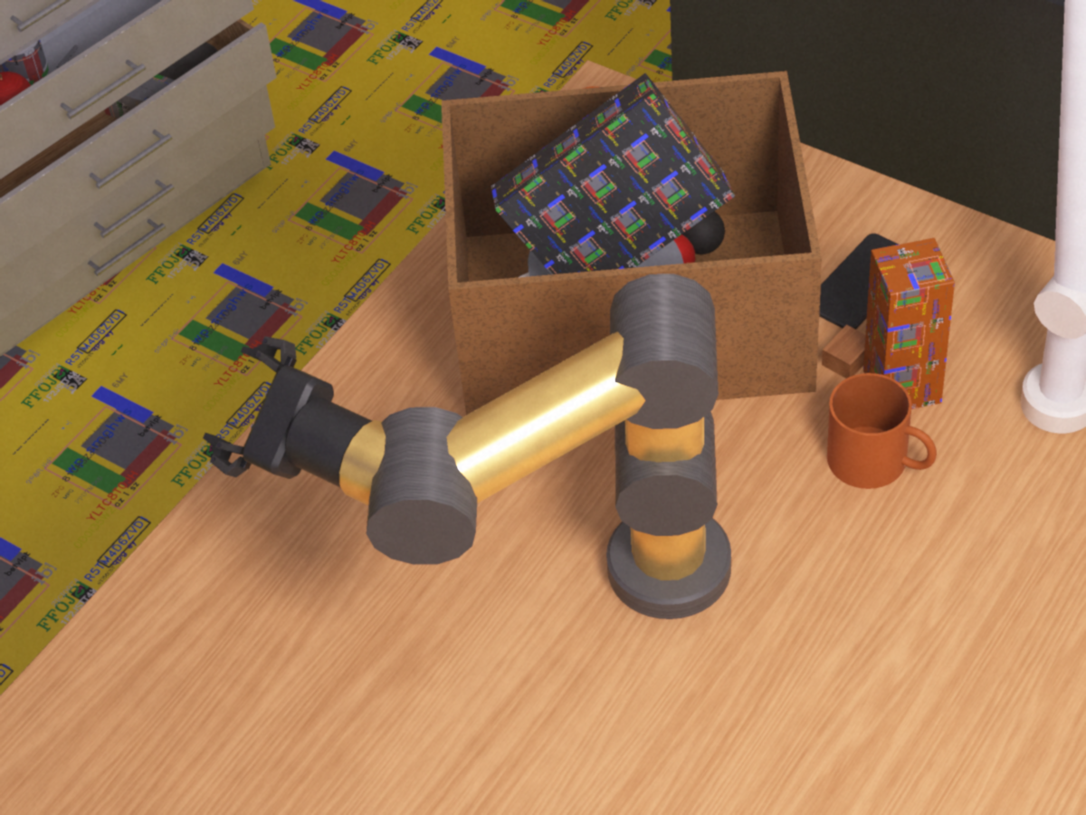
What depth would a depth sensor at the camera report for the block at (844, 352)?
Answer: Close to 2.57 m.
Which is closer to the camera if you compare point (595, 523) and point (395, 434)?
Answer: point (395, 434)
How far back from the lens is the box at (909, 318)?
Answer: Roughly 2.42 m.
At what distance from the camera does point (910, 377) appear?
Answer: I'd estimate 2.50 m.
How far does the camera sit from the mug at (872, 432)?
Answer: Somewhere near 2.52 m.
